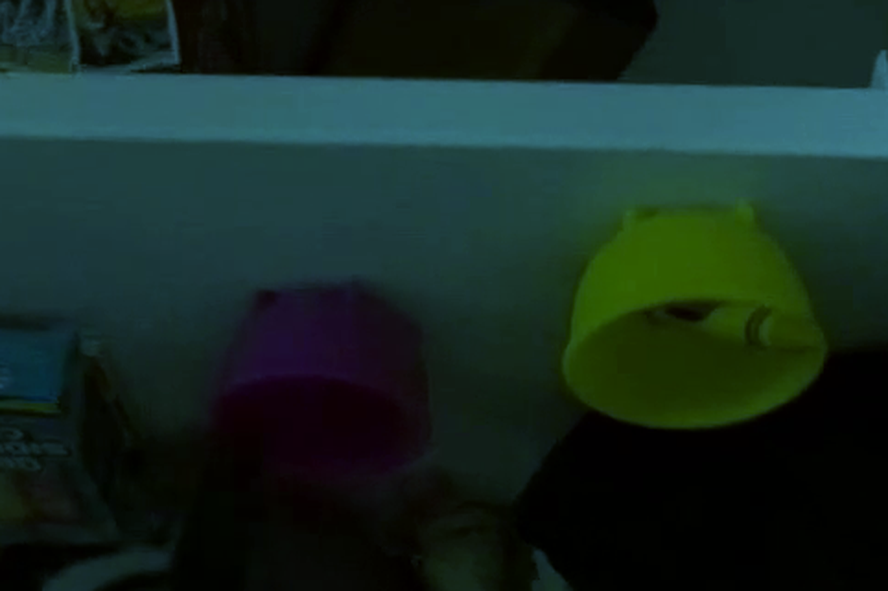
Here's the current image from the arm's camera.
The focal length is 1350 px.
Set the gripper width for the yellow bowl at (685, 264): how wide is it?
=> 2.2 in.
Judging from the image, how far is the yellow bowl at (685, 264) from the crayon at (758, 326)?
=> 0.8 in.
